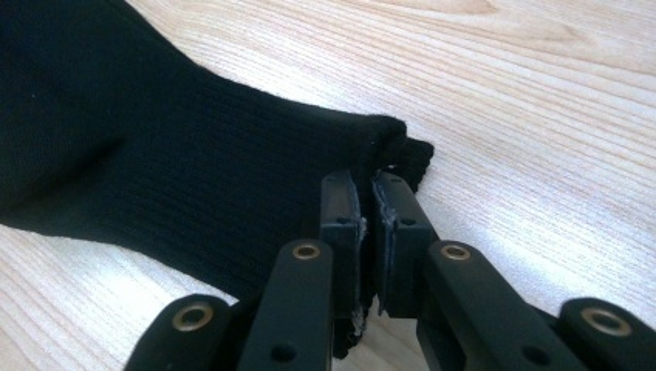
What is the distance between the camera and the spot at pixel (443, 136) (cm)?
Roughly 12.8 centimetres from the viewpoint.
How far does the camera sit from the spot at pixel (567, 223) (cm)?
11.2 centimetres.
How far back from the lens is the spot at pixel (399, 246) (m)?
Roughly 0.075 metres.
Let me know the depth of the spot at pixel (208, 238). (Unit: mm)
101 millimetres from the camera.
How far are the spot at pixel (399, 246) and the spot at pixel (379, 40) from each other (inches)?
Looks like 4.2 inches.
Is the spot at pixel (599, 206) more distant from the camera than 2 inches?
yes
